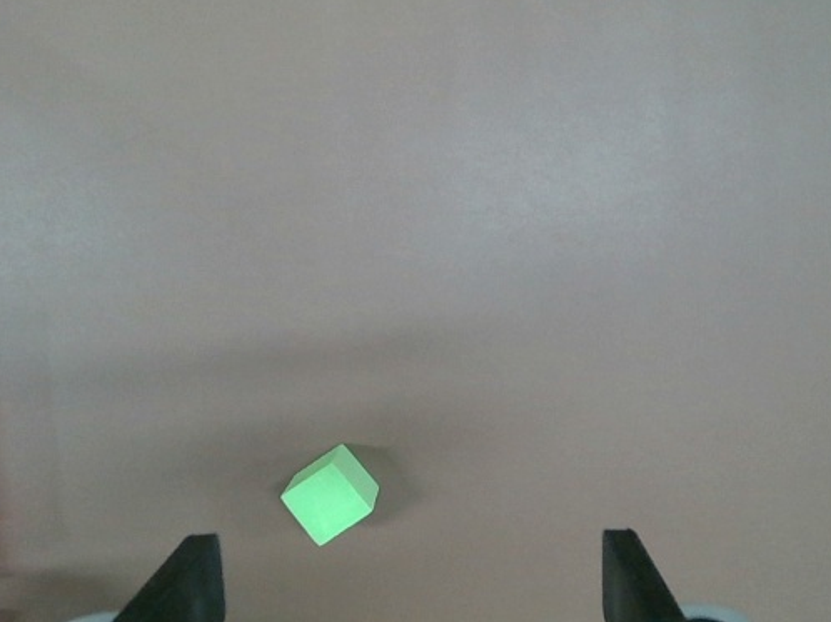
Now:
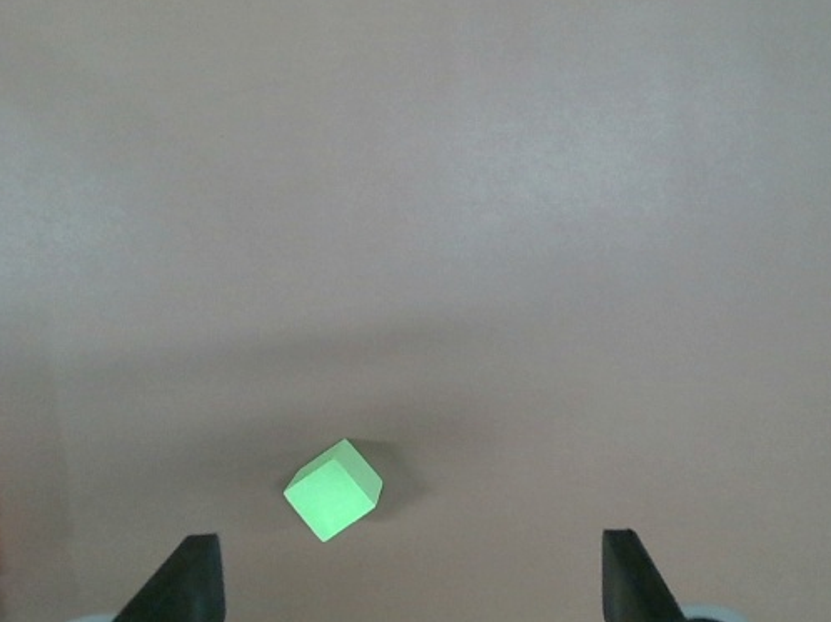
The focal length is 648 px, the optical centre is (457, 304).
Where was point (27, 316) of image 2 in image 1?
[26, 317]
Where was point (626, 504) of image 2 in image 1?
[621, 510]
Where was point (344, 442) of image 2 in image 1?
[341, 447]
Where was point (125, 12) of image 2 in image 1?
[132, 19]
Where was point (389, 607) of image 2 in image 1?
[384, 612]
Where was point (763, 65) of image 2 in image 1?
[756, 83]
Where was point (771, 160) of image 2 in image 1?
[763, 175]
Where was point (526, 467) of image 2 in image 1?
[521, 473]
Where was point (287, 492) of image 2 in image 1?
[284, 496]
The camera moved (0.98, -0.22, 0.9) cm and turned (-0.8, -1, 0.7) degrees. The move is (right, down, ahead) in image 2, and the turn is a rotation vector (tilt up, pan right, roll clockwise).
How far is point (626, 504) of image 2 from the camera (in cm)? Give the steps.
Match in image 1: (621, 510)
Lens distortion: small
With the camera's turn undone = (621, 510) rotated by (0.8, 1, -0.7) degrees = (635, 499)
Shift in x = 635 - 626 = 9 px, too small to triangulate
Depth ≈ 63.7 cm
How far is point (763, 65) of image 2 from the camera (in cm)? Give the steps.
Match in image 1: (756, 83)
Lens distortion: small
With the camera's turn undone = (756, 83) rotated by (0.8, 1, -0.7) degrees = (769, 67)
Shift in x = 769 - 763 = 6 px, too small to triangulate
Depth ≈ 58.9 cm
